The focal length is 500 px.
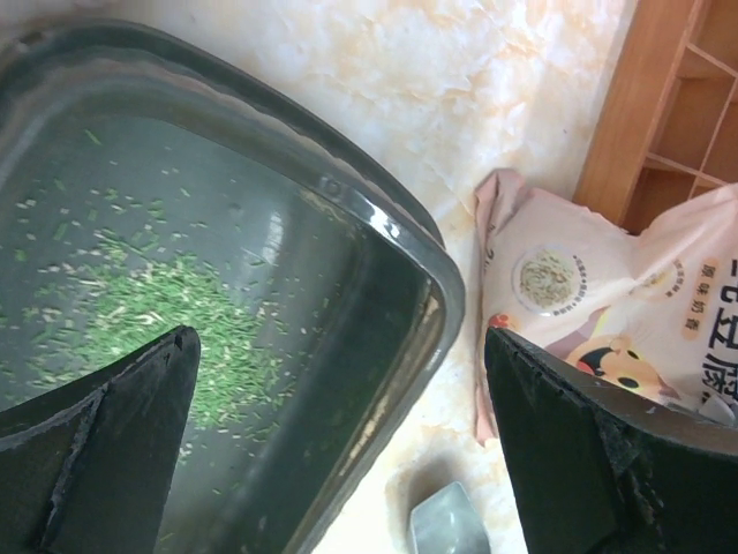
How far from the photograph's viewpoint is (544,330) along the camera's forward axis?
1.167 feet

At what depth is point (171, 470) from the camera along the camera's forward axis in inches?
4.85

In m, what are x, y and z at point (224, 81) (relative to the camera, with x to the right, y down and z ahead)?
(-0.064, -0.086, 0.215)

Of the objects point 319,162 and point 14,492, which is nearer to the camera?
point 14,492

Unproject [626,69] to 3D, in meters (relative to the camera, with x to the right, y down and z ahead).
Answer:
(0.212, -0.171, 0.421)

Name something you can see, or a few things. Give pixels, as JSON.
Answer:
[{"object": "litter", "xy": [166, 317]}]

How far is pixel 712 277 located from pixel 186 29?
0.336 m

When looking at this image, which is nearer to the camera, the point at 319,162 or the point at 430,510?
the point at 319,162

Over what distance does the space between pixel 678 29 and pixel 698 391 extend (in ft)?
0.895

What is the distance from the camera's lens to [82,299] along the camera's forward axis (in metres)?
0.275

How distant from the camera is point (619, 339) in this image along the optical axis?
0.338 metres

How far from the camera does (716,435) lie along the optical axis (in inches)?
3.03

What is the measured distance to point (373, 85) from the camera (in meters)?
0.328

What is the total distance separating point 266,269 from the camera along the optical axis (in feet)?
1.069

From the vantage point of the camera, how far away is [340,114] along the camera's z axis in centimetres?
32.2

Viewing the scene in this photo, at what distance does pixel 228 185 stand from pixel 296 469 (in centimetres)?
20.0

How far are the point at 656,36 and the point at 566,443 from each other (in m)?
0.423
